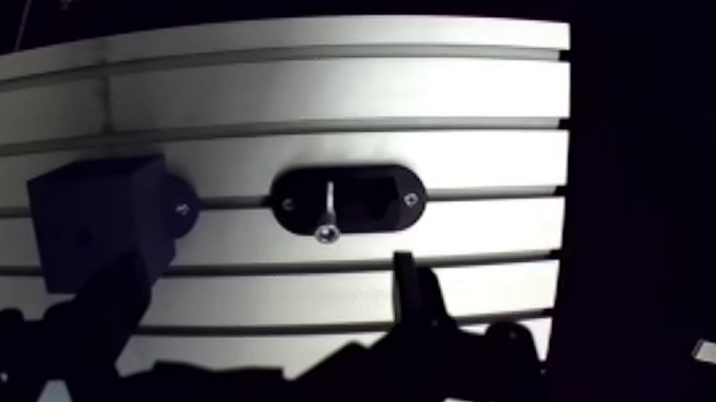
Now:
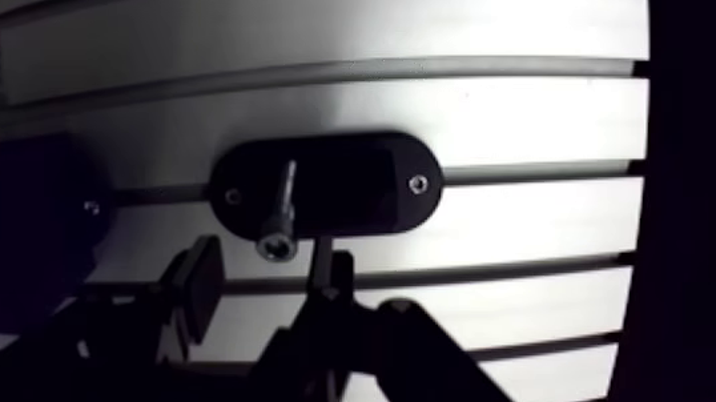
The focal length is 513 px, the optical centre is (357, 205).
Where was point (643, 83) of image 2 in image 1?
[565, 133]
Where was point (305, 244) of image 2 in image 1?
[333, 239]
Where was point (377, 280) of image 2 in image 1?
[382, 264]
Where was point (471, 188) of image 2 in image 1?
[446, 203]
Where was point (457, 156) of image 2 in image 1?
[436, 182]
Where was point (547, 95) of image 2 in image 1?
[497, 142]
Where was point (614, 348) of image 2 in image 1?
[549, 320]
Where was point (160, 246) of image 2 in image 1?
[229, 240]
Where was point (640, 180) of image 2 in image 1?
[563, 199]
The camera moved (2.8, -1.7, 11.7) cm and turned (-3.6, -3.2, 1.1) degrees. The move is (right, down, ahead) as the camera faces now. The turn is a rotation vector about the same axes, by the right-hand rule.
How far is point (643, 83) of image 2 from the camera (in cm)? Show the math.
In image 1: (565, 133)
Lens distortion: too large to triangulate
Depth ≈ 21.7 cm
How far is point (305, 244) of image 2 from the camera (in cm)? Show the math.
In image 1: (333, 239)
Lens distortion: small
With the camera's turn undone = (333, 239) rotated by (3.6, 3.2, -1.1) degrees = (362, 207)
Disparity in x = 362 - 305 = 57 px
Pixels from centre = 362 - 357 = 5 px
Depth = (focal length · move right - pixels from centre · move ahead) / disparity = (513 · 2.8 - 5 · 11.7) / 57 = (1436.4 - 58.5) / 57 = 1377.9 / 57 = 24.2 cm
